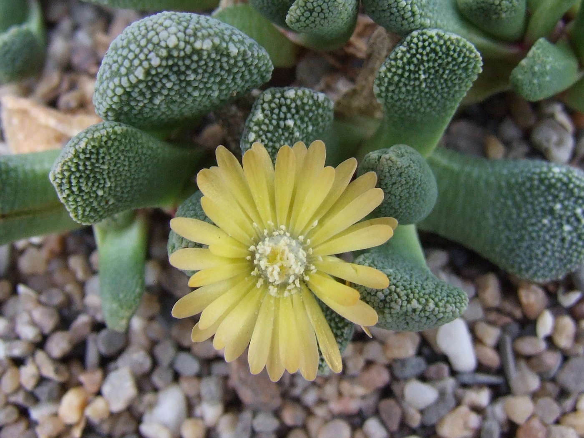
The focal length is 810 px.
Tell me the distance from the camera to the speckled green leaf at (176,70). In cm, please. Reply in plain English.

Looks like 7.2 centimeters.

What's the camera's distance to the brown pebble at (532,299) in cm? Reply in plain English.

It's 9.3 centimeters away.

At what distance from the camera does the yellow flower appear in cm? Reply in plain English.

The camera is 7.4 centimeters from the yellow flower.

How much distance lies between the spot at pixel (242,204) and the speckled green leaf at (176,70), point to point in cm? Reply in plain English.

I'd say 1.3 centimeters.

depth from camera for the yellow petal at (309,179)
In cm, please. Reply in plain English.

About 7.2 centimeters.

